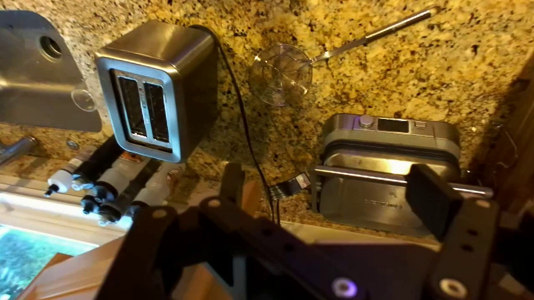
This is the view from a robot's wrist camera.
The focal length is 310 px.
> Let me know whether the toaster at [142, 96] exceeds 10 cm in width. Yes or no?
Yes
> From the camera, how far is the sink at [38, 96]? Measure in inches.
That's 45.4 in.
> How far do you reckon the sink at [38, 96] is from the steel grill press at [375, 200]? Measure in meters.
Roughly 1.242 m in a straight line.
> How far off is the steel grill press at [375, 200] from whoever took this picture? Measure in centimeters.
Close to 69.8 cm.
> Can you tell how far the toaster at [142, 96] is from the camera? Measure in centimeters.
Around 63.2 cm.
